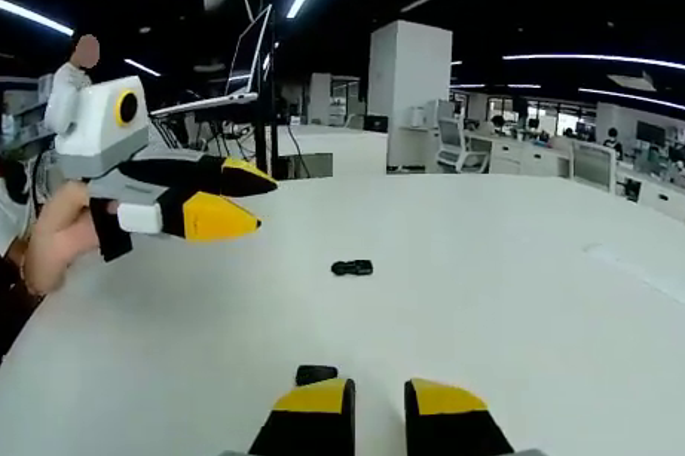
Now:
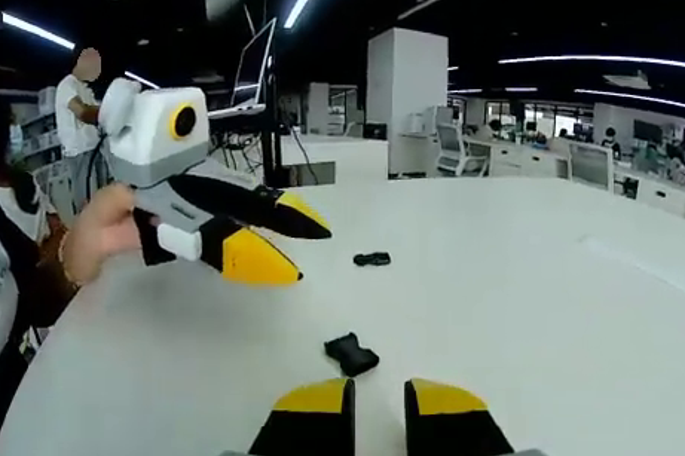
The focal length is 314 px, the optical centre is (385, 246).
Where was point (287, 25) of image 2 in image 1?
[290, 16]
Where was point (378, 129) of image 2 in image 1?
[378, 122]
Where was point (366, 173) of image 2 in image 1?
[364, 165]
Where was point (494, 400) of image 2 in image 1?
hidden
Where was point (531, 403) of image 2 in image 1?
out of view
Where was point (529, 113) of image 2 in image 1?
[532, 110]
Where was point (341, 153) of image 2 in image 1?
[338, 145]
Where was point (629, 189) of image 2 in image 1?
[630, 191]
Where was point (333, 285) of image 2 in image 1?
[308, 295]
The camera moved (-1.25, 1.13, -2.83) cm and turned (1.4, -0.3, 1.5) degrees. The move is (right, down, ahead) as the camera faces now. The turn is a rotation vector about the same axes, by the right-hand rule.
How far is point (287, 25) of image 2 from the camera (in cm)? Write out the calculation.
Match in image 1: (290, 16)
Lens distortion: too large to triangulate
Depth: about 373.9 cm
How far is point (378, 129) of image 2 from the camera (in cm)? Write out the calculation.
Match in image 1: (378, 122)
Lens distortion: too large to triangulate
Depth: about 460.2 cm
